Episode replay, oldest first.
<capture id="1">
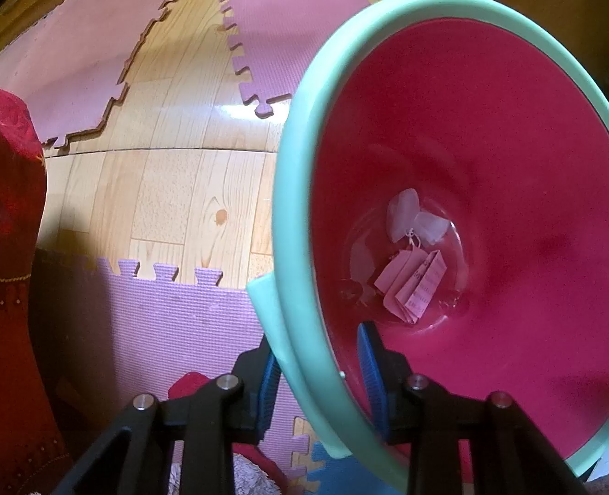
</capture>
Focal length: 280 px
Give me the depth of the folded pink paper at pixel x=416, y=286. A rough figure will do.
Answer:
30cm
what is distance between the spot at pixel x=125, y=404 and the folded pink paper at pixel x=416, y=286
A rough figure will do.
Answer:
44cm
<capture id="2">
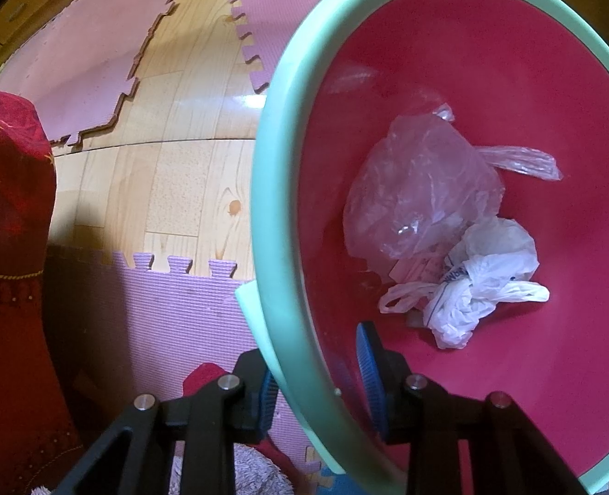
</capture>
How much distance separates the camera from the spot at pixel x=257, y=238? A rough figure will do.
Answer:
7cm
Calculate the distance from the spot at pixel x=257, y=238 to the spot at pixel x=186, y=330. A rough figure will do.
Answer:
31cm
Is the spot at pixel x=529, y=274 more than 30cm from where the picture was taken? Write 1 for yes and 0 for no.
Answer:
0
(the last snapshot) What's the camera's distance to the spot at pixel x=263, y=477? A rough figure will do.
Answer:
22cm
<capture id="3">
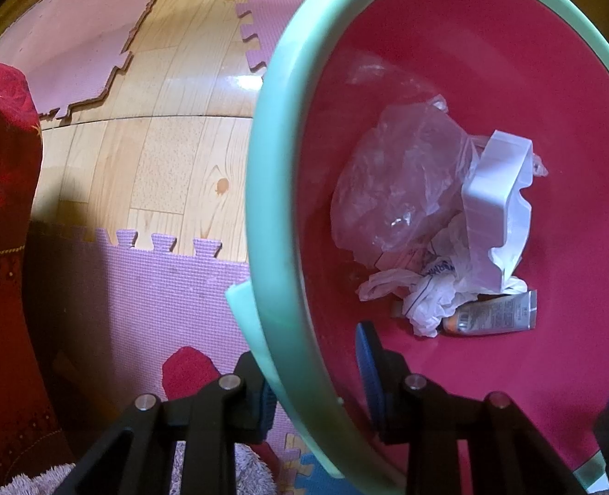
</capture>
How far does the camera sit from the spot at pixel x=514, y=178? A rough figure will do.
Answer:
14cm
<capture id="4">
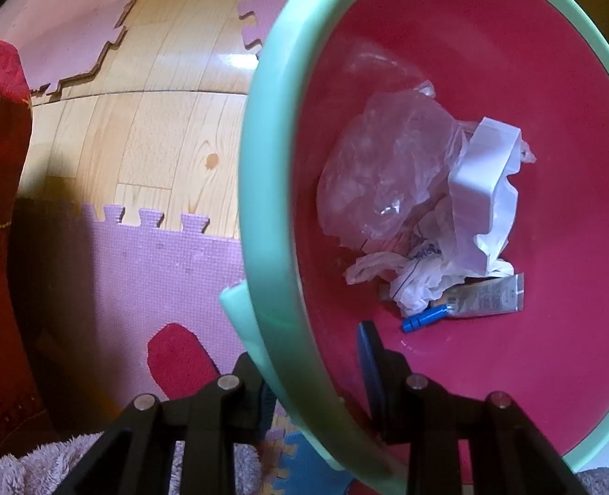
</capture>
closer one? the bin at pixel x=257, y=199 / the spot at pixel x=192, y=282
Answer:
the bin at pixel x=257, y=199
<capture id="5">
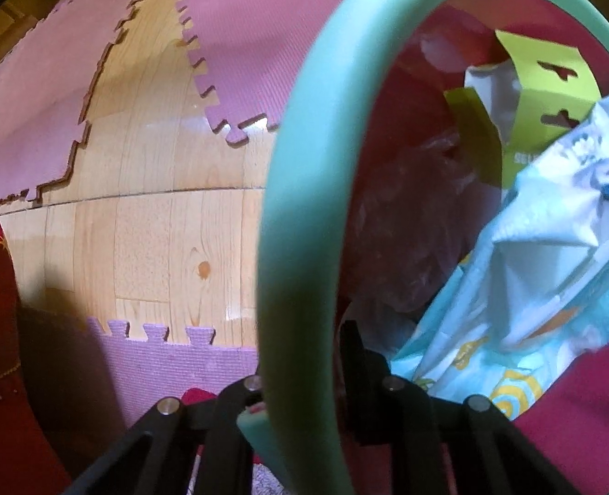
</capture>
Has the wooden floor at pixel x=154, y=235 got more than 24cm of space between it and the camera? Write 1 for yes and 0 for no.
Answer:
1
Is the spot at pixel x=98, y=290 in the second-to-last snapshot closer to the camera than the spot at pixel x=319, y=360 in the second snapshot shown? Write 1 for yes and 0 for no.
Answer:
0
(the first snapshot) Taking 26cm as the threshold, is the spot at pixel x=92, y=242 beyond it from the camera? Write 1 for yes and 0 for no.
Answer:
1
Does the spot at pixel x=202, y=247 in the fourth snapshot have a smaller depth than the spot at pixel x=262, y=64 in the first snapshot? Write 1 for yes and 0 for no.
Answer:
1
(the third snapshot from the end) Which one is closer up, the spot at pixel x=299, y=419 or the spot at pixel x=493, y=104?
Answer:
the spot at pixel x=299, y=419
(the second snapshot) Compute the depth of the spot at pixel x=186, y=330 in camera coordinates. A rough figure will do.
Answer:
32cm
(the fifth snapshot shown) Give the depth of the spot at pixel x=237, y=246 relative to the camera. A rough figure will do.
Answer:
30cm
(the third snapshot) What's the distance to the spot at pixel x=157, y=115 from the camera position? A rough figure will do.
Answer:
31cm
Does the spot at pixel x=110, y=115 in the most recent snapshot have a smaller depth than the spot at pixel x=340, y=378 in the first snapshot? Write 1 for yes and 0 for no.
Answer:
0
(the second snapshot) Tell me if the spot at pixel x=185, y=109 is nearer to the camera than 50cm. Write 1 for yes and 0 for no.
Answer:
1
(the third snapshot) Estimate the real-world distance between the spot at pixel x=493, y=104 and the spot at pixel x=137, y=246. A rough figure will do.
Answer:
40cm
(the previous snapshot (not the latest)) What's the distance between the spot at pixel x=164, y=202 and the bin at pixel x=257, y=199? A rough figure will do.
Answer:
29cm
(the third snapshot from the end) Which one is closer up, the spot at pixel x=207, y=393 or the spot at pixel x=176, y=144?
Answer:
the spot at pixel x=207, y=393
